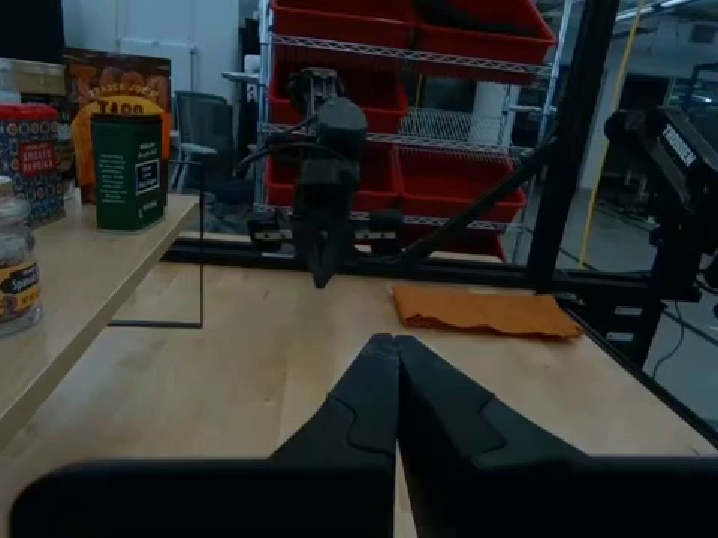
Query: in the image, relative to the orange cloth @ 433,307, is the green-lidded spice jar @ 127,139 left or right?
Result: Left.
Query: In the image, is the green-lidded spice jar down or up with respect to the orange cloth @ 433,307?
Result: Up.
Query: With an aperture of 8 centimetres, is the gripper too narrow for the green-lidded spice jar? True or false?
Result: False.
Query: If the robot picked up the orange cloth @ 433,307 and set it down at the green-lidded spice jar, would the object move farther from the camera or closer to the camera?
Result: Closer.
